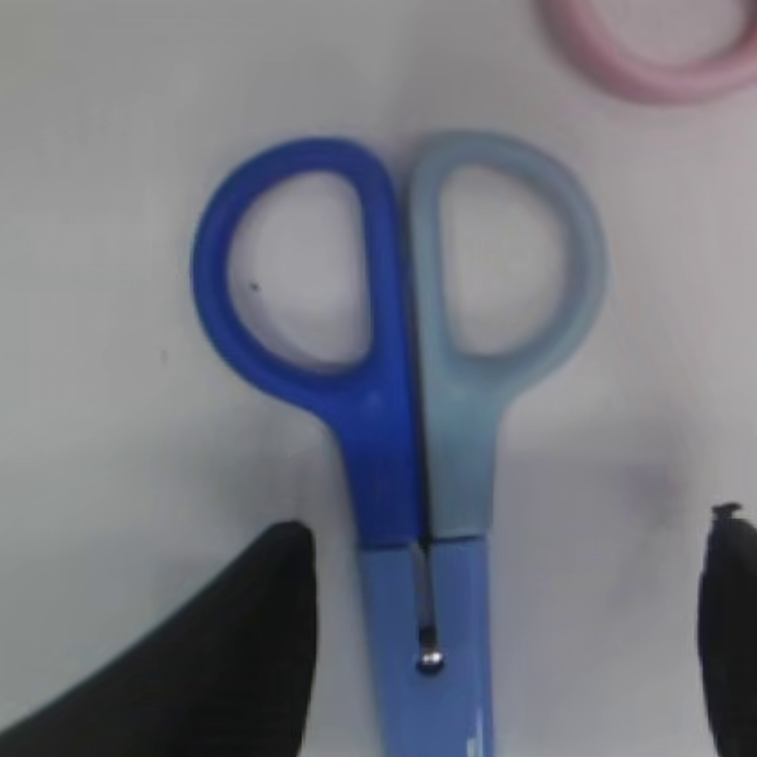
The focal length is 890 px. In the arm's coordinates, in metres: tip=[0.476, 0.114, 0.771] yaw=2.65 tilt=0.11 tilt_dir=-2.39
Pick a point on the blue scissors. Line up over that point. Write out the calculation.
Blue scissors: pixel (412, 436)
Going straight down, the gripper lands at: (507, 550)
Error right in the picture ≈ -0.013 m
Error up in the picture ≈ 0.019 m
Picture right, in the arm's axes = (cos(yaw), sin(yaw)) = (cos(2.65), sin(2.65)) = (-0.882, 0.472)
Picture up, in the arm's axes = (-sin(yaw), cos(yaw)) = (-0.472, -0.882)
Move = error right × picture right + error up × picture up = -0.013 × (-0.882, 0.472) + 0.019 × (-0.472, -0.882) = (0.002, -0.023) m
Goal = tip + move = (0.476, 0.114) + (0.002, -0.023) = (0.478, 0.091) m
Distance to move = √(0.002² + (-0.023)²) = 0.023 m
Already lined up (within 0.02 m)? 0.023 ≥ 0.02, so no
